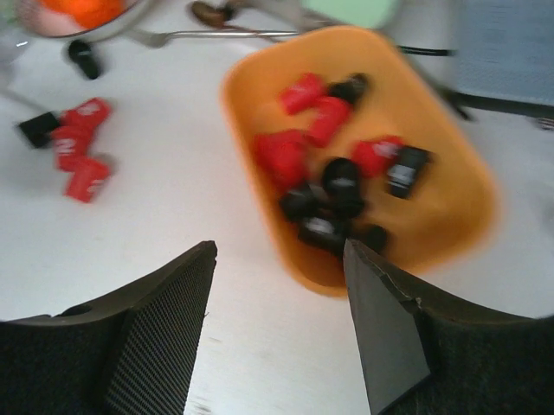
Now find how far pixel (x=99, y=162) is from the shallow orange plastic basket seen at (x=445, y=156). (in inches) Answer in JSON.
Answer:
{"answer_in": 12.7}
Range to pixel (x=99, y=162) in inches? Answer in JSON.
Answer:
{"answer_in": 13.4}
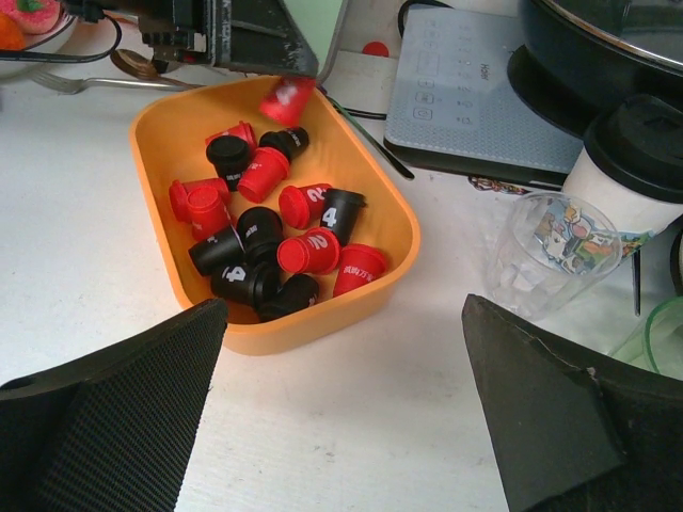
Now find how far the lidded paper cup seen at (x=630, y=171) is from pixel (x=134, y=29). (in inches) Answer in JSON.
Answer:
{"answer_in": 22.2}
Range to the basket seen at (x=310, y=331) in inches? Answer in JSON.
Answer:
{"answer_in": 10.5}
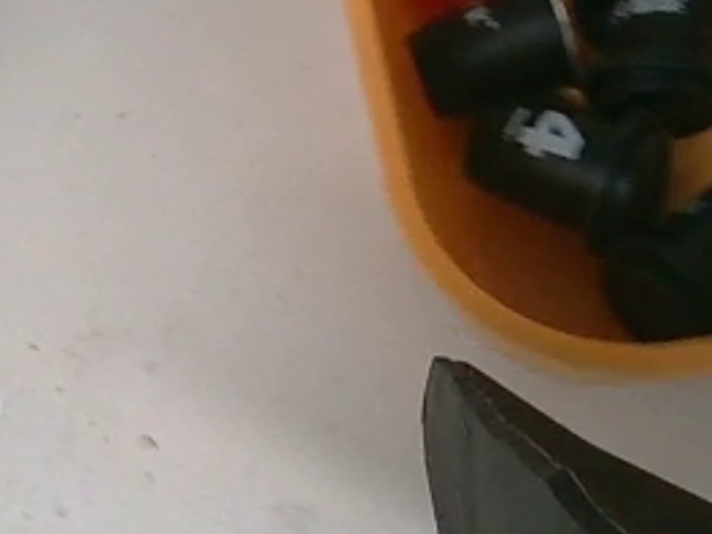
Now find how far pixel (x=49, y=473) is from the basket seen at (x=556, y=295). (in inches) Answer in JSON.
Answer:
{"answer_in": 5.5}
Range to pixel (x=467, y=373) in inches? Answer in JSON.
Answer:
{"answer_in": 5.6}
